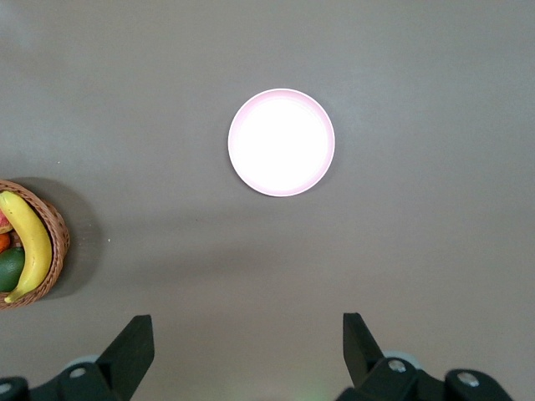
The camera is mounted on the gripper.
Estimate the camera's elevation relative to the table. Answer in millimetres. Approx. 627 millimeters.
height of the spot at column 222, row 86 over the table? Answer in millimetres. Approx. 0 millimeters.
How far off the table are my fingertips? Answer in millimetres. Approx. 473 millimeters.
